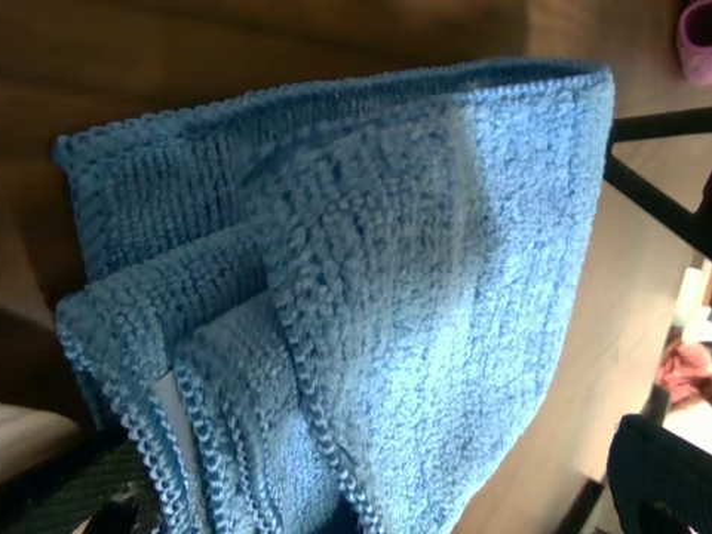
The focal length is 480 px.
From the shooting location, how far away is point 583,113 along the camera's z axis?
12.4 cm

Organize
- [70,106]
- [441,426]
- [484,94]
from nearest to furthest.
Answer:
[70,106], [484,94], [441,426]

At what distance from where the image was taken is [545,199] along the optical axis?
126 mm

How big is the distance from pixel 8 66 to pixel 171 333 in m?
0.04

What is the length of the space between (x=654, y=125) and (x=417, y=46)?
117mm

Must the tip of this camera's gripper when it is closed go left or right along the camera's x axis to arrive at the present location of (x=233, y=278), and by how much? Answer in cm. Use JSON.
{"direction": "left", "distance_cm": 2.7}

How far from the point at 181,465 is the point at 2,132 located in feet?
0.19

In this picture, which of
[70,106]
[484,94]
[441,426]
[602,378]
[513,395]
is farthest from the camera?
[602,378]

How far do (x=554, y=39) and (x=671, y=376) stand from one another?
325.5 cm

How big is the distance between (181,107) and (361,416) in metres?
0.07

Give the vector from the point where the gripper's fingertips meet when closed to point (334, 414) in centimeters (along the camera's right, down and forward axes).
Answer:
(-0.9, -0.6, -0.2)

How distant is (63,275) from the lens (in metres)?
0.08

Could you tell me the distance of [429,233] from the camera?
0.326ft

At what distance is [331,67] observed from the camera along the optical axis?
11.1 centimetres

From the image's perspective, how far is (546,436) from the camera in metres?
0.35

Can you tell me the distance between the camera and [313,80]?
0.356ft

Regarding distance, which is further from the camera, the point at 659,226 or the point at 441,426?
the point at 659,226

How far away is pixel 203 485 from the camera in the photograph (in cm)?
8.6

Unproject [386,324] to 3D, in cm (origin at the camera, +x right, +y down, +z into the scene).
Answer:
(0.6, 1.2, 9.8)

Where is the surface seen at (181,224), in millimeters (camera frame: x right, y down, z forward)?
(-33, -8, 94)

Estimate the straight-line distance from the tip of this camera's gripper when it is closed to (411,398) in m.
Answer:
0.02

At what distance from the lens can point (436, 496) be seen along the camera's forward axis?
0.13 metres

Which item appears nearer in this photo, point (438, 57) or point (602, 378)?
point (438, 57)

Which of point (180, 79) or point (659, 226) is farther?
point (659, 226)

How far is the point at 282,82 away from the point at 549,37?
0.14 metres

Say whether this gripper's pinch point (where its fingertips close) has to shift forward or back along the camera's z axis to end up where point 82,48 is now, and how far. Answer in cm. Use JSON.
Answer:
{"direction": "back", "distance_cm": 2.0}

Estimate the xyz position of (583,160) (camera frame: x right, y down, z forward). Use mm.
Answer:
(63, -29, 130)
